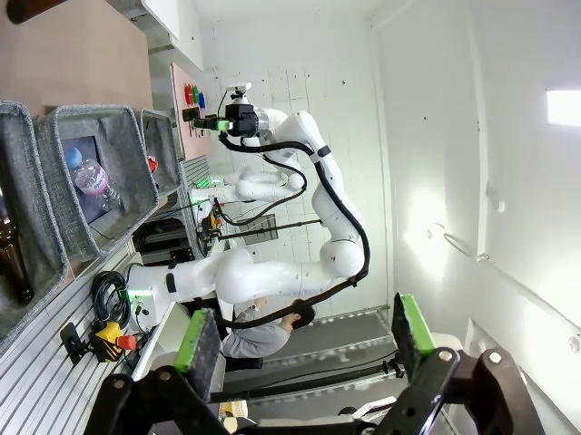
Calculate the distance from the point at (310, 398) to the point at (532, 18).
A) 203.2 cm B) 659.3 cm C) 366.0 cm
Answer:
C
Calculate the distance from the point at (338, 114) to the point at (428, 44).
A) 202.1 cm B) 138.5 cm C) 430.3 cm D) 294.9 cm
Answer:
B
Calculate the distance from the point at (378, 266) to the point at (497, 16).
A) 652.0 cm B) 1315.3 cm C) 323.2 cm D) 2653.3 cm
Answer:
C
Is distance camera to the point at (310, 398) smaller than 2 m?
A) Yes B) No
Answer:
B
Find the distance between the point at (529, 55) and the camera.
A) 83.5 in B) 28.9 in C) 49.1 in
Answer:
C
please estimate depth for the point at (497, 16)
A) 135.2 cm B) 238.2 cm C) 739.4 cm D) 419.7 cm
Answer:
A
